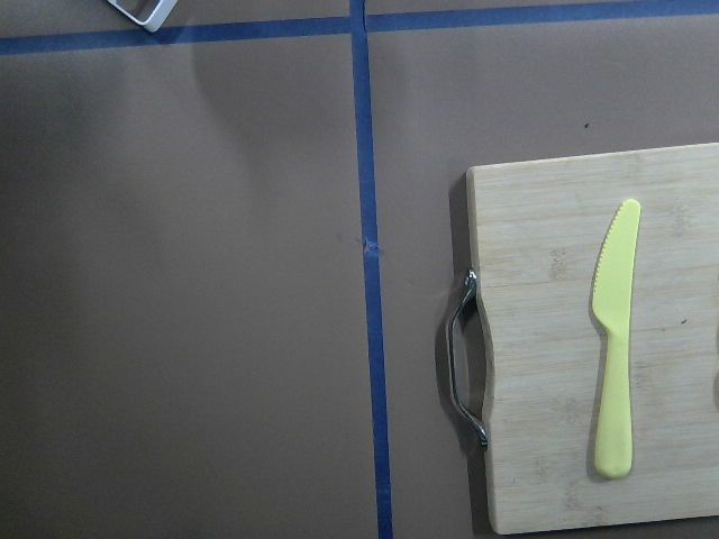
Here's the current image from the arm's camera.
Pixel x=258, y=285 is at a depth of 328 mm.
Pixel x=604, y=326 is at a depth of 319 mm.
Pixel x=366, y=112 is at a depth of 317 mm.
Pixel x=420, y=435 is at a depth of 341 mm.
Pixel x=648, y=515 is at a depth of 335 mm.
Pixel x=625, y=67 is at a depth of 315 mm.
